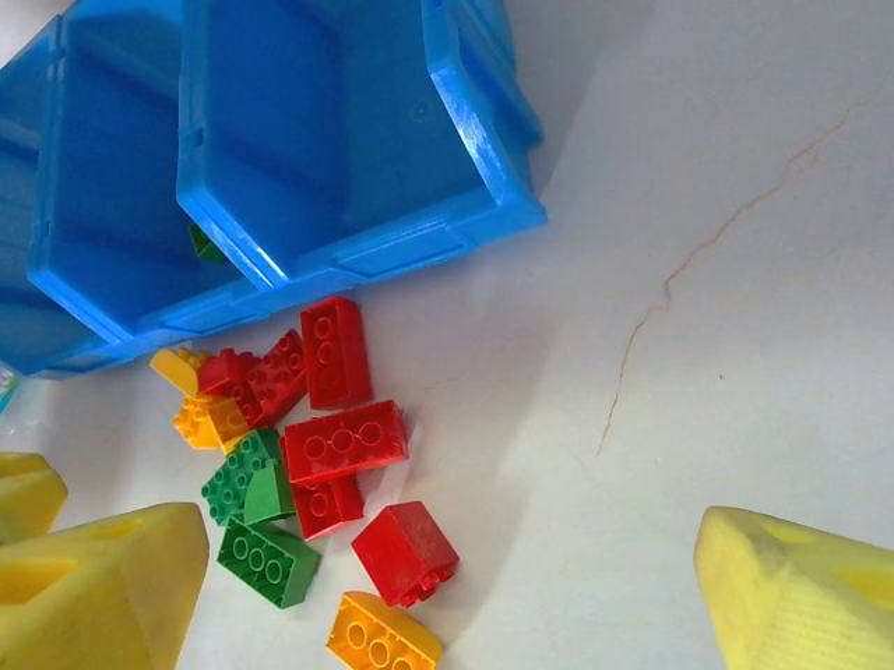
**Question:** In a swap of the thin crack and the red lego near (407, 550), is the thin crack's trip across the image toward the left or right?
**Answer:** Left

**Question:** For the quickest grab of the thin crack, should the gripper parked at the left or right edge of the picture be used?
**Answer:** Right

